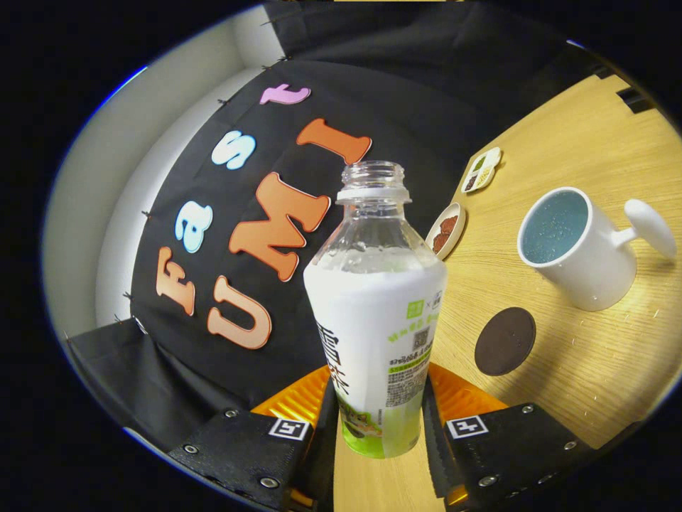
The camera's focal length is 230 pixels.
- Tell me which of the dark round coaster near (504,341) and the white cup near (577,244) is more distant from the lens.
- When the dark round coaster near (504,341) and the white cup near (577,244) are compared by camera distance, the farther is the dark round coaster.
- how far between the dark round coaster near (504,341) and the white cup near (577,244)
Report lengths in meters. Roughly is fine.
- As the crow flies, the dark round coaster near (504,341) to the white cup near (577,244) is 0.18 meters.
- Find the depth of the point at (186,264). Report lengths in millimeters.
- The range from the camera to the point at (186,264) is 897 millimeters.
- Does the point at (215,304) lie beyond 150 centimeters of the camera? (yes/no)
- no
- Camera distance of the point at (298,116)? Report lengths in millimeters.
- From the lens, the point at (298,116) is about 869 millimeters away.
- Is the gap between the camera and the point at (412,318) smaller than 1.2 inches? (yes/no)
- no
